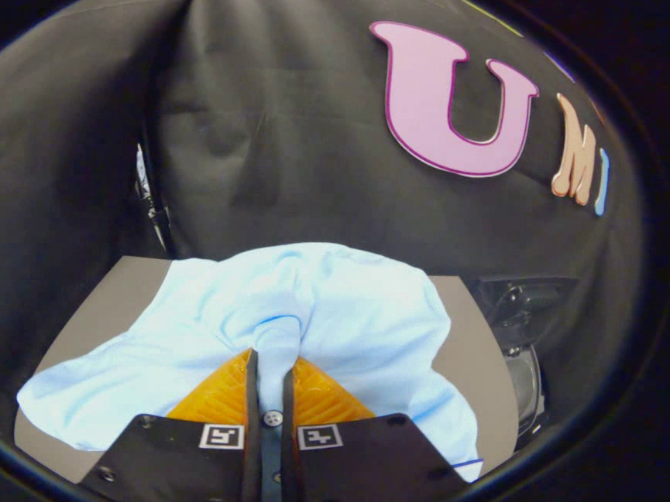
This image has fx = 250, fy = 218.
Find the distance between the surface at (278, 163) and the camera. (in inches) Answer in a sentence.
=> Seen from the camera, the surface at (278, 163) lies at a depth of 15.2 in.
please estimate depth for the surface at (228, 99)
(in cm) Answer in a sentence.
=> In this image, the depth of the surface at (228, 99) is roughly 30.2 cm.
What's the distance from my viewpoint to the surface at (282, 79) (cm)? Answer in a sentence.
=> Looking through the camera, the surface at (282, 79) is about 29.0 cm away.
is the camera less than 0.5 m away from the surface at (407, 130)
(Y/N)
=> Y
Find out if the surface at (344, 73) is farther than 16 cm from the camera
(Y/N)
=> Y
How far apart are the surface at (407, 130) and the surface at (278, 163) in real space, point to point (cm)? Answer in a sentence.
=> The surface at (278, 163) lies at a distance from the surface at (407, 130) of about 22.2 cm.
